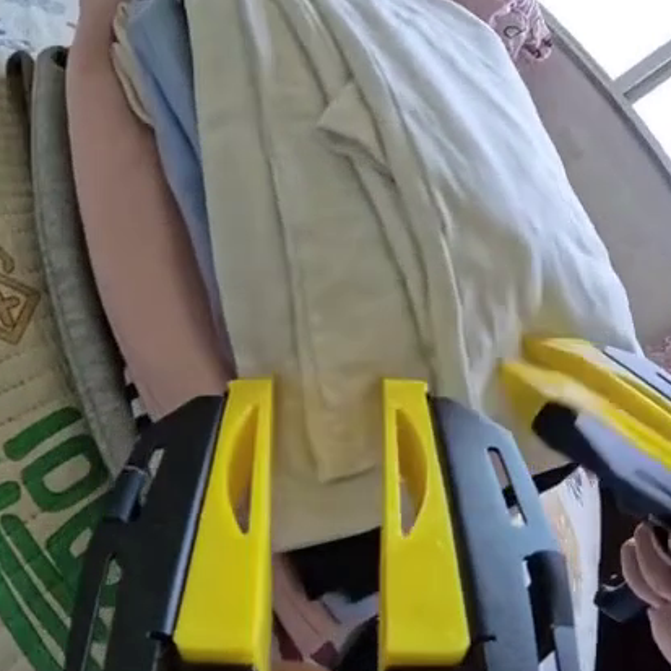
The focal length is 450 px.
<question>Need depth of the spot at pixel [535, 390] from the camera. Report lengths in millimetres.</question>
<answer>169 mm</answer>
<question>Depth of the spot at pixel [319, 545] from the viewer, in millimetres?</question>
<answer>164 mm</answer>
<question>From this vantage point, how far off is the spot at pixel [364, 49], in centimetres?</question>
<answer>19.1 cm</answer>
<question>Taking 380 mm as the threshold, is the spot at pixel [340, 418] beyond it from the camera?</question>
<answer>No</answer>
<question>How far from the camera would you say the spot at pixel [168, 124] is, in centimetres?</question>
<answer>19.8 cm</answer>
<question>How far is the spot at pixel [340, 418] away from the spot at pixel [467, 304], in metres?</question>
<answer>0.066 m</answer>
